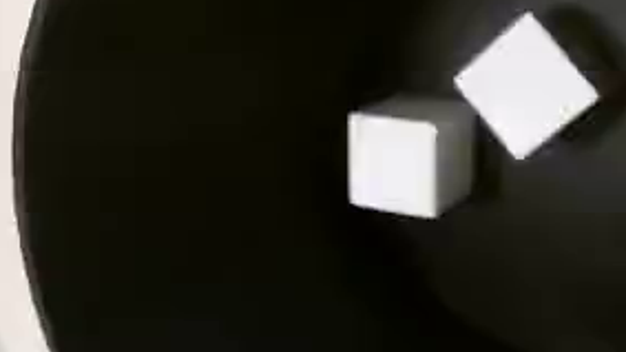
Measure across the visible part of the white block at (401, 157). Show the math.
Physical size ~ 3.2 cm
Endpoints: (350, 157), (472, 157)
Size in the image = 472 - 350 = 122 px
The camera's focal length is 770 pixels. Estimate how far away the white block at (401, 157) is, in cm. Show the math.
Depth = focal length * physical size / size in the image = 770 * 3.2 / 122 = 20.2 cm
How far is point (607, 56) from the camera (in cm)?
18.6
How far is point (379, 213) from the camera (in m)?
0.22
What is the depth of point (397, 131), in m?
0.19
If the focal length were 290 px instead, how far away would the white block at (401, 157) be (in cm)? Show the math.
Depth = focal length * physical size / size in the image = 290 * 3.2 / 122 = 7.6 cm
